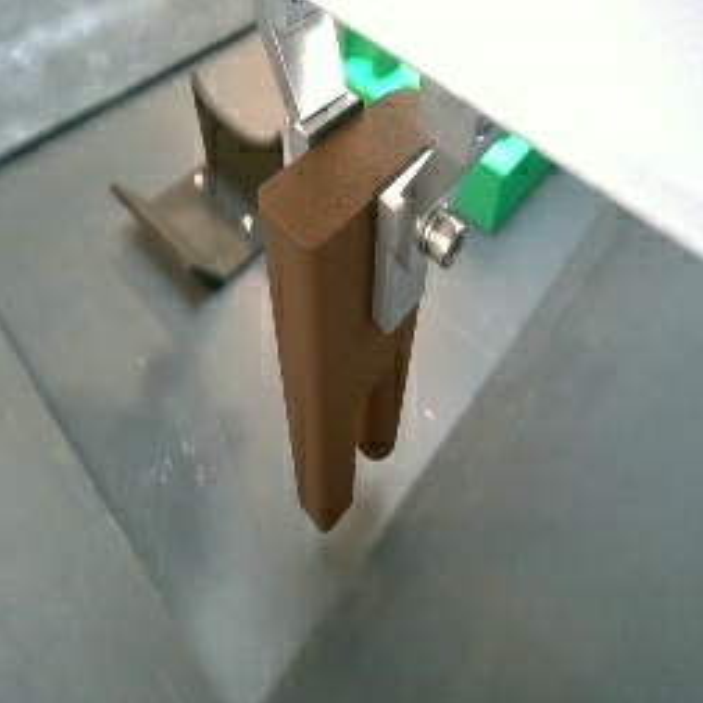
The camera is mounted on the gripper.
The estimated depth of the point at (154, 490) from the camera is 28.1 cm.
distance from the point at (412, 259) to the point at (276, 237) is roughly 3.9 cm
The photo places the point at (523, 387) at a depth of 27.3 cm.
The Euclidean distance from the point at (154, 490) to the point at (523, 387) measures 24.4 cm.
